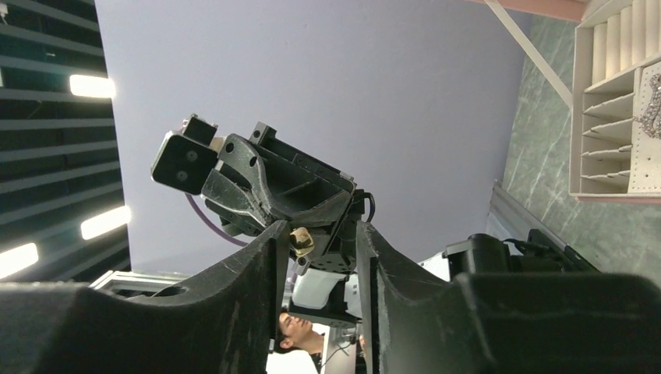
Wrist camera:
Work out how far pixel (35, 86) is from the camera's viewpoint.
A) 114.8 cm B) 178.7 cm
B
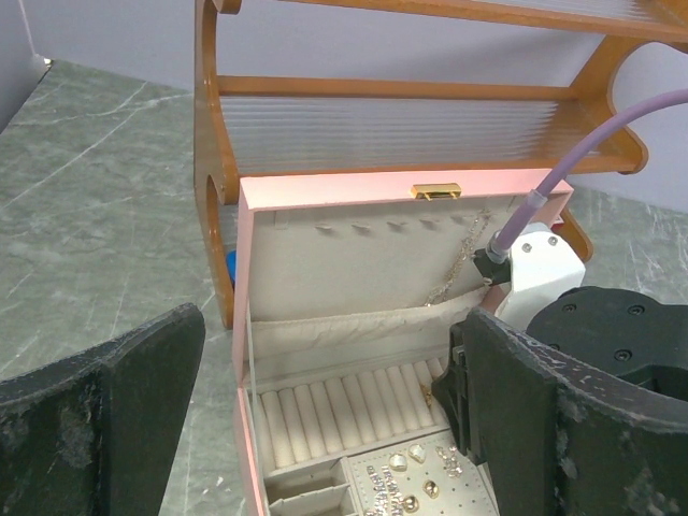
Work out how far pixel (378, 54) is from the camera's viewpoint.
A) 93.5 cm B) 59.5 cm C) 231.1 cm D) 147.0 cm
B
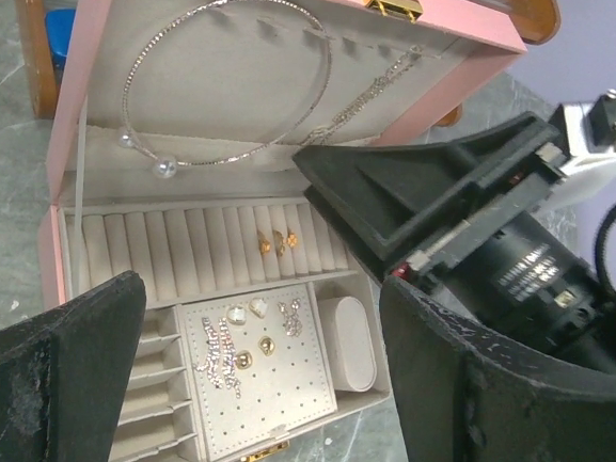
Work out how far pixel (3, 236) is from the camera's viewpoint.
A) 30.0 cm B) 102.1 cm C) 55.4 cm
A
